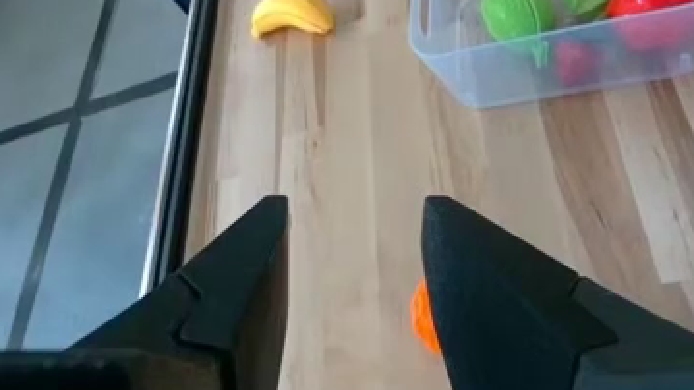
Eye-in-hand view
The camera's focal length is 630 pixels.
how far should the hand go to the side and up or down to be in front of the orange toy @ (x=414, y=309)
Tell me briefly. Translate 5.8cm right and 20.4cm down.
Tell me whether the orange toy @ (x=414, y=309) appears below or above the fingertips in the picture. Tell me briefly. The orange toy @ (x=414, y=309) appears below the fingertips in the picture.
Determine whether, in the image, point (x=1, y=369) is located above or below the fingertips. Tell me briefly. Point (x=1, y=369) appears below the fingertips in the image.
